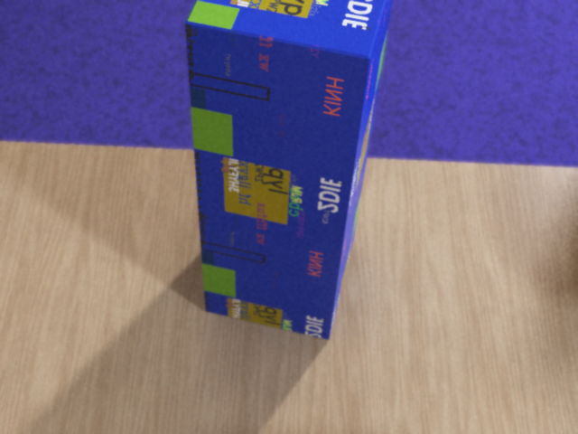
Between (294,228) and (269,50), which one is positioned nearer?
(269,50)

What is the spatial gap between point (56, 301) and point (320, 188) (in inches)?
7.21

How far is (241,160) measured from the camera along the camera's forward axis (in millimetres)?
376

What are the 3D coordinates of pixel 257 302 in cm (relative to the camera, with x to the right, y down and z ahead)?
(-1.6, 4.4, 46.1)

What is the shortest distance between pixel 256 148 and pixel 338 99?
49 millimetres

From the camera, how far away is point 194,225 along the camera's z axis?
0.52 m

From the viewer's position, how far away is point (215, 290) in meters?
0.46

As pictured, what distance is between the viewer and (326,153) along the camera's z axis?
35.9 centimetres

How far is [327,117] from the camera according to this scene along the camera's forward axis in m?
0.34

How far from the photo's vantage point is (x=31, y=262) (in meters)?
0.50

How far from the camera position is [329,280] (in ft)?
1.41

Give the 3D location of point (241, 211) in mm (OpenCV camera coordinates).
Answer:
(-21, -3, 403)

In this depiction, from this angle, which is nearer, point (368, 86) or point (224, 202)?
point (368, 86)

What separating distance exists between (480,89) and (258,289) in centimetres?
124.7

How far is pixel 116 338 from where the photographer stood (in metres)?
0.47

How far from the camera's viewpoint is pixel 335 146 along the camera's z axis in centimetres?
35.5

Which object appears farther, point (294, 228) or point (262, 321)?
point (262, 321)

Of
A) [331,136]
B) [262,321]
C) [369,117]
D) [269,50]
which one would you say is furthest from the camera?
[262,321]

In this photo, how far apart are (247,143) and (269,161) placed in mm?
13

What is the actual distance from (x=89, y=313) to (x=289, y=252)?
12.7 centimetres

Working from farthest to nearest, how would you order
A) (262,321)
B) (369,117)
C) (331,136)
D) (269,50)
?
(262,321)
(369,117)
(331,136)
(269,50)

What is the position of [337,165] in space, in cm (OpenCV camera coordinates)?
(2.0, -2.1, 36.4)

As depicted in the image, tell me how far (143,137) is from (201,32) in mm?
1211
